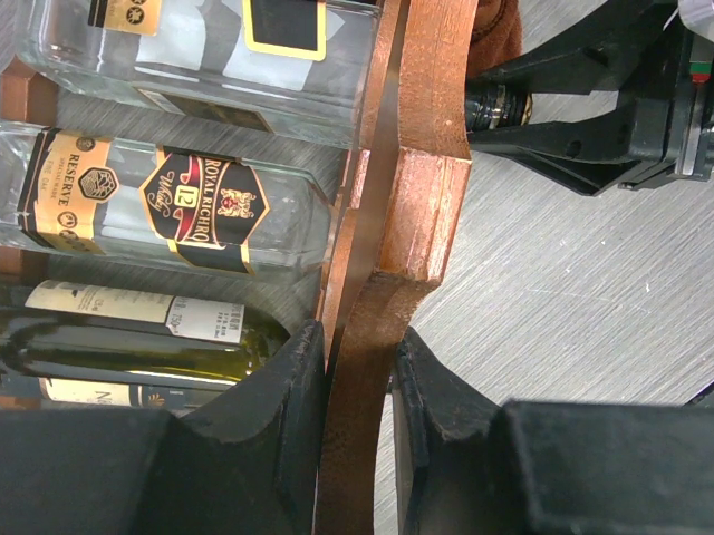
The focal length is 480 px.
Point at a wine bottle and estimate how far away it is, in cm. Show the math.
Location: (65, 192)
Endpoints: (127, 263), (146, 143)
Apparent size = √((146 - 127)² + (263 - 143)²) = 121 px
Actual size ≈ 7.1 cm
Depth = focal length · actual size / apparent size = 480 · 7.1 / 121 = 28.2 cm
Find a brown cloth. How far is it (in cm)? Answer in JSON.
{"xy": [495, 36], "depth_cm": 29.0}
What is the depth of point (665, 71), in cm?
18.8
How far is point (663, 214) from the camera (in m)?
0.376
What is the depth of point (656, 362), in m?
0.410
